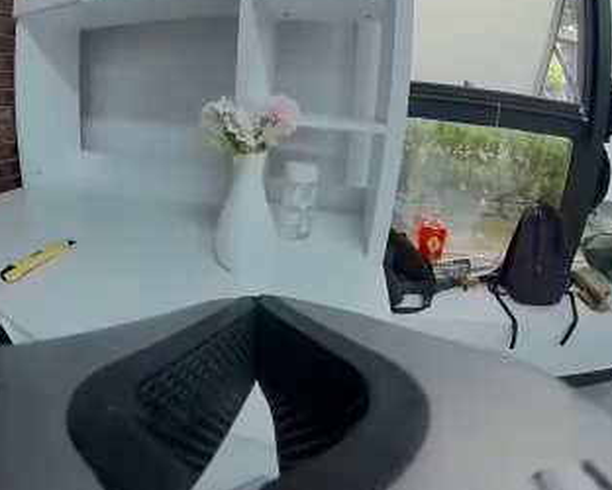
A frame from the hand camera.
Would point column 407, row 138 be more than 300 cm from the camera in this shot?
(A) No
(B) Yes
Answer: (A) No
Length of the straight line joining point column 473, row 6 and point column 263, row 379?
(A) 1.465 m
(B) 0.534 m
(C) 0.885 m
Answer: (A) 1.465 m
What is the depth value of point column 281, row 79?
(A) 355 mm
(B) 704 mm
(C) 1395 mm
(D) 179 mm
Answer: (B) 704 mm
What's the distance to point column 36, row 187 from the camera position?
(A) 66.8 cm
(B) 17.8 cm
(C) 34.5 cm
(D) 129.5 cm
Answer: (A) 66.8 cm
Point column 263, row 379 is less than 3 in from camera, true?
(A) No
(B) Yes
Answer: (A) No
